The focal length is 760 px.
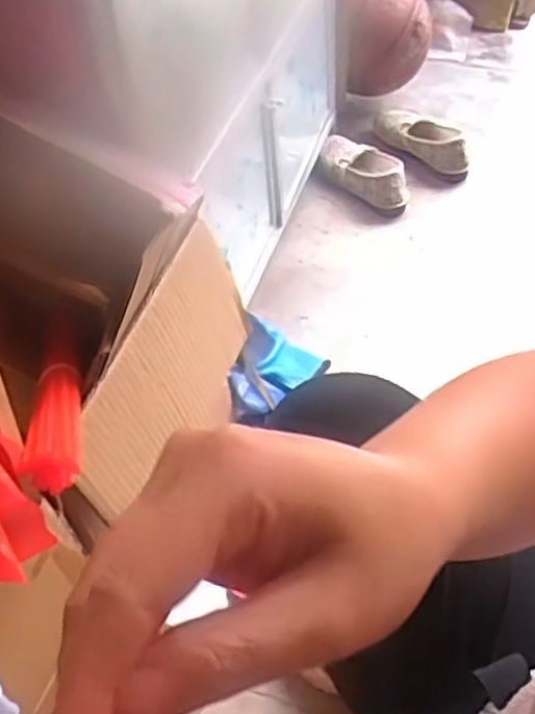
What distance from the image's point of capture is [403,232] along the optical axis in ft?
4.548

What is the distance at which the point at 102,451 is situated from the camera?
625mm

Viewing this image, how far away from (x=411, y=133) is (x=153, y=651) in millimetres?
1448

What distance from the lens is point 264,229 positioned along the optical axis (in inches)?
48.24

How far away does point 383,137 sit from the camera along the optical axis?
5.272 ft

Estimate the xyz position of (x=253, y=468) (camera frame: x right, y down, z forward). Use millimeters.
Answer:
(-3, 27, 184)

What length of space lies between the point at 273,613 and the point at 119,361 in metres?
0.479

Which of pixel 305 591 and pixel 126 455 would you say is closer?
pixel 305 591

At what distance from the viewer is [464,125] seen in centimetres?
154.5

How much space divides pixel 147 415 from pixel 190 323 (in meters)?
0.118

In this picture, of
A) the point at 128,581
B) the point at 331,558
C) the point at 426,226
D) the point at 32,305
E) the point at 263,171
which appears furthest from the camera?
the point at 426,226

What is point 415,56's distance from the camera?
5.008ft

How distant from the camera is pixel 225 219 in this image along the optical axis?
1079 mm

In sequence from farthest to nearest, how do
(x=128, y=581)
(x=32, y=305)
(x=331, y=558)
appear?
1. (x=32, y=305)
2. (x=331, y=558)
3. (x=128, y=581)

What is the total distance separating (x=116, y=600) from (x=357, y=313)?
112.0 centimetres

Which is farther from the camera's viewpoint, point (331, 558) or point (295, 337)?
point (295, 337)

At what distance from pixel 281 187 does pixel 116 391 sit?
0.765 meters

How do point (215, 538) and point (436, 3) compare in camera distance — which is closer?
point (215, 538)

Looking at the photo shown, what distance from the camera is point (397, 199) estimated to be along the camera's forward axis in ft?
4.543

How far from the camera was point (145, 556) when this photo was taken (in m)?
0.172

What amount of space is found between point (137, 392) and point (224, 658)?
1.652ft

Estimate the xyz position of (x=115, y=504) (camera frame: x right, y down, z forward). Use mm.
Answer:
(-128, 124, 639)

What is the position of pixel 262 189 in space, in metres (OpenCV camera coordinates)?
(-0.007, -0.261, 1.193)
